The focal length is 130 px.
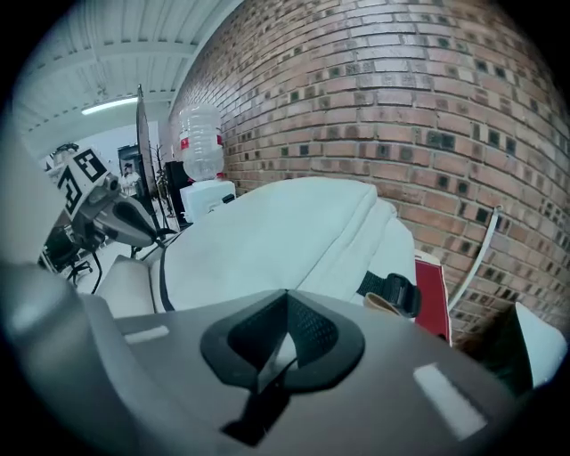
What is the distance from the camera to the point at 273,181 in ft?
2.284

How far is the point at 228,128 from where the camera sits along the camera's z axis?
2.580ft

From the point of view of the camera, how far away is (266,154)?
659 millimetres

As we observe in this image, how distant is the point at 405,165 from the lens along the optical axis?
316mm

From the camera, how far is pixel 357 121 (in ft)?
1.161

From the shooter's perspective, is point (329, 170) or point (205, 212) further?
point (205, 212)

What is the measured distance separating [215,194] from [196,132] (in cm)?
35.6

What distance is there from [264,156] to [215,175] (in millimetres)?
317

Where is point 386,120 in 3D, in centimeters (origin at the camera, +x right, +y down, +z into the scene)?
(30.2, -32.2, 29.9)

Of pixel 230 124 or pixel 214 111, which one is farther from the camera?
pixel 230 124

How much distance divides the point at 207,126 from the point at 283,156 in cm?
45.6

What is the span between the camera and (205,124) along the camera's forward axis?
0.548m

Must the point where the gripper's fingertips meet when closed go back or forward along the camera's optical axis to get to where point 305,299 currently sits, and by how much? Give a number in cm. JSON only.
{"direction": "back", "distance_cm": 1.8}

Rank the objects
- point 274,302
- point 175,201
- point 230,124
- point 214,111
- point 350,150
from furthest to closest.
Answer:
point 175,201, point 230,124, point 214,111, point 350,150, point 274,302

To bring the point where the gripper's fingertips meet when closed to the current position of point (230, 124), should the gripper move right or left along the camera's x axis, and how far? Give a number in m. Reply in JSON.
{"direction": "left", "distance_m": 0.395}

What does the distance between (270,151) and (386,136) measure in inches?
20.40

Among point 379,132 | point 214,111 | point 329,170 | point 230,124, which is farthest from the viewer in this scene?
point 230,124

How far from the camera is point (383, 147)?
340 mm

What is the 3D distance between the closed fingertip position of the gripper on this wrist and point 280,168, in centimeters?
62.8

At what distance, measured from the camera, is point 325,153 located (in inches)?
18.59

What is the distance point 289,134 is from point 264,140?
0.173 meters

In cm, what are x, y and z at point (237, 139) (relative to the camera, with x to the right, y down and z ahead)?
(-33.7, -56.1, 76.6)

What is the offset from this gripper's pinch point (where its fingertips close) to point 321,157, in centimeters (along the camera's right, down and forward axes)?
(13.8, -31.8, 38.1)

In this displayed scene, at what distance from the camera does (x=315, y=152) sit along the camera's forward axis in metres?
0.495

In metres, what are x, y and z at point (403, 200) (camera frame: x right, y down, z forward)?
(0.376, -0.078, 0.357)

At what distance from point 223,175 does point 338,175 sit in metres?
0.682

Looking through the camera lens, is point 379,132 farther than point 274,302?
Yes
